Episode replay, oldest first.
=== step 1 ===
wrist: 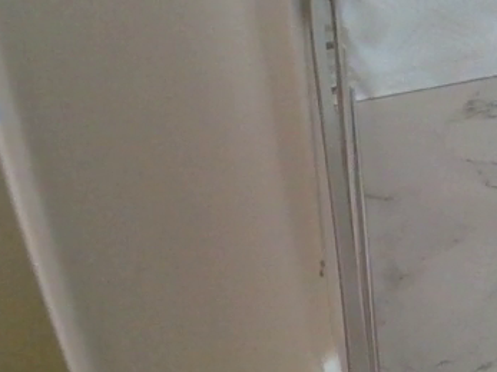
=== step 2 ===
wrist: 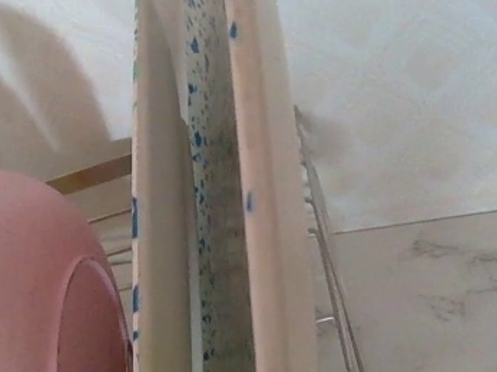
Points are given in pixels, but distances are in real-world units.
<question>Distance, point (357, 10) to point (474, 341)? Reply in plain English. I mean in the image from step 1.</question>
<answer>~6.6in</answer>
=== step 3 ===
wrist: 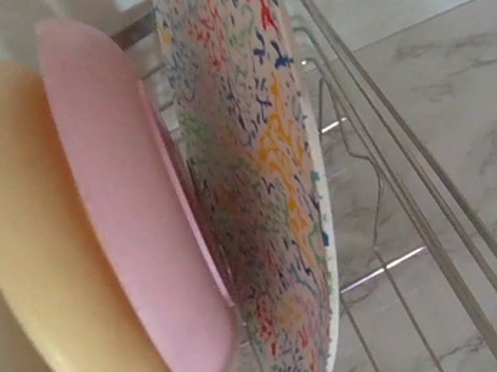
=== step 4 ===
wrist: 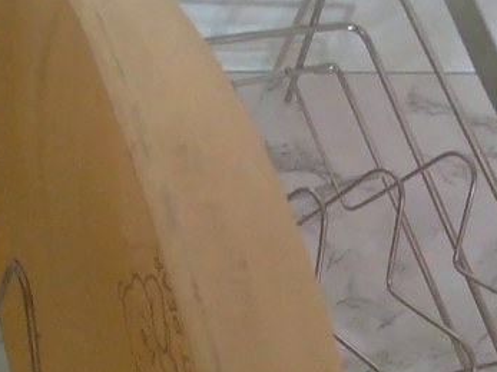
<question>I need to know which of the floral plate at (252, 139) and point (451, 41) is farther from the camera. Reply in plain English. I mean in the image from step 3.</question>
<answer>Point (451, 41) is more distant.</answer>
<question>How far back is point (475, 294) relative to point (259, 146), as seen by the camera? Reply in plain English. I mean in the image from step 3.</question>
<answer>Something like 3.0in.</answer>
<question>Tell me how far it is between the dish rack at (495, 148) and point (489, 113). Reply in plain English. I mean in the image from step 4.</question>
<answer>Approximately 0.9in.</answer>
